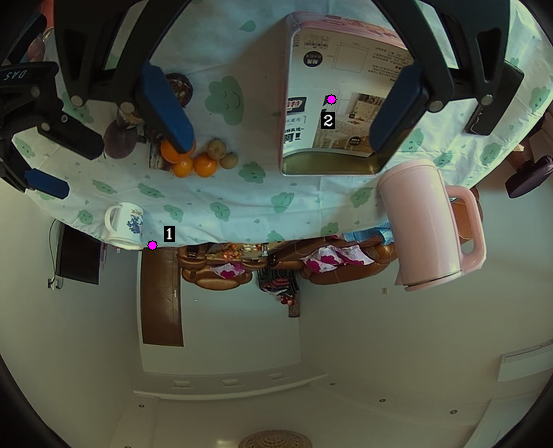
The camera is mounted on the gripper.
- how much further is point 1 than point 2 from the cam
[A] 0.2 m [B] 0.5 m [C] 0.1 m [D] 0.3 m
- [D] 0.3 m
